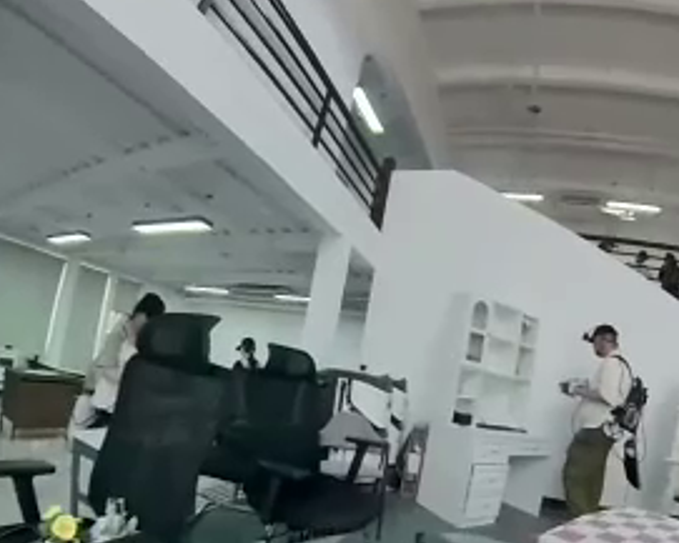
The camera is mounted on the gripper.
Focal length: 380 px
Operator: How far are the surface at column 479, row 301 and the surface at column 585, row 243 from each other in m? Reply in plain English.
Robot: Roughly 1.36 meters in a straight line.
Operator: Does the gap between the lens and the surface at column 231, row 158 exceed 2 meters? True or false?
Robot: True
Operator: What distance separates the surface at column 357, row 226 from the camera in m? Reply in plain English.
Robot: Estimated at 3.45 meters.
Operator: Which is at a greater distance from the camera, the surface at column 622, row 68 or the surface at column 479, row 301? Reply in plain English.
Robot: The farther one is the surface at column 622, row 68.
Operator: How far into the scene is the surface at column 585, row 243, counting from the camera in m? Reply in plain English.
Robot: 3.25 meters or so.
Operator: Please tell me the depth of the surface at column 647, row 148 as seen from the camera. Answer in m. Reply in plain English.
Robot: Its depth is about 4.66 meters.
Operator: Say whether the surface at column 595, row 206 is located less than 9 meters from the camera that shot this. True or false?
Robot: True
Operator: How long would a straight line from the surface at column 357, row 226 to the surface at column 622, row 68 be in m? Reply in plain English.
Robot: Estimated: 4.11 meters.
